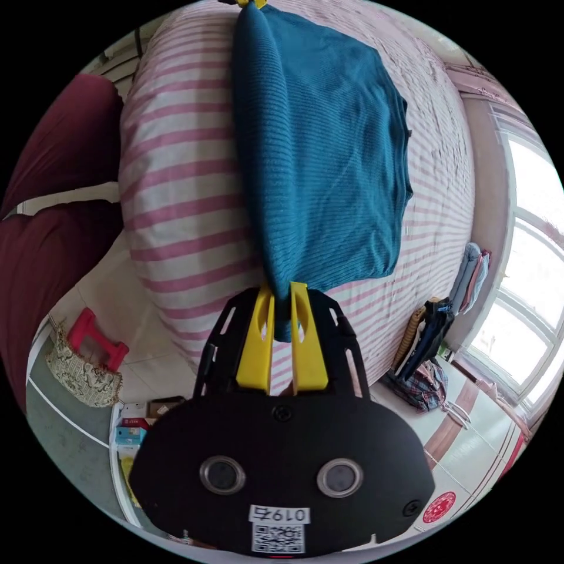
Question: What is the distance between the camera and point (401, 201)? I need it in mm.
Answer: 272 millimeters.

